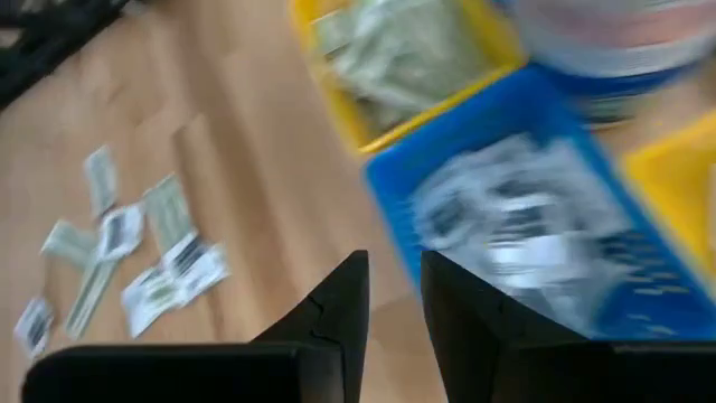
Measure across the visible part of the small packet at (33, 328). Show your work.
Actual span ≈ 5.1 cm
Edge pixels: (24, 348), (47, 302)
Span in pixels = √((47 − 24)² + (348 − 302)²) = 51 px
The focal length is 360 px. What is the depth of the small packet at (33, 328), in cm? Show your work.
Depth = focal length × actual span ÷ span in pixels = 360 × 5.1 ÷ 51 = 36.0 cm
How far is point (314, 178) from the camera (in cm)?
30.6
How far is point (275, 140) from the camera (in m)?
0.331
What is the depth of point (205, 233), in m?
0.333
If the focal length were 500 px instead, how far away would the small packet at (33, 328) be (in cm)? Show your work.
Depth = focal length × actual span ÷ span in pixels = 500 × 5.1 ÷ 51 = 50.0 cm
